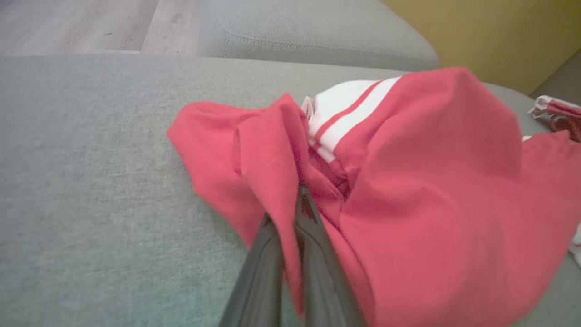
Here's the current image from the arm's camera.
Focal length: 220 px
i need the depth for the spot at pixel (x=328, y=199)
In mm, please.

About 108 mm

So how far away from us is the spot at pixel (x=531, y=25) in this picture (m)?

About 0.441 m

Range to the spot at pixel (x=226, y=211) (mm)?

About 108 mm

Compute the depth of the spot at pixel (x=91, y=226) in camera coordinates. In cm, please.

About 11.0 cm

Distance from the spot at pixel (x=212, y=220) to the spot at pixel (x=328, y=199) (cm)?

About 6.6 cm

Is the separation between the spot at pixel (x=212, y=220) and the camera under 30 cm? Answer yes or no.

Yes

